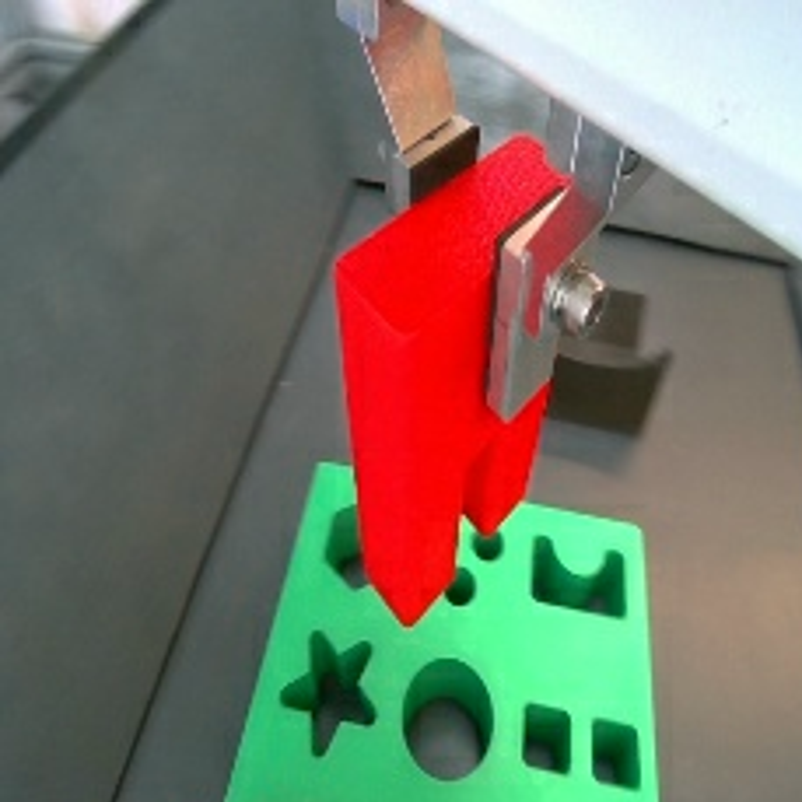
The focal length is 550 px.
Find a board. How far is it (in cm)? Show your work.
Pixel: (530, 702)
Edges: (262, 661), (653, 741)
Apparent size = √((653 - 262)² + (741 - 661)²) = 399 px
Physical size ≈ 23.0 cm
Depth = focal length × physical size / apparent size = 550 × 23.0 / 399 = 31.7 cm
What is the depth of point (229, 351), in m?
0.458
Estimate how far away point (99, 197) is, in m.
0.396
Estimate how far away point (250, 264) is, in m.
0.492
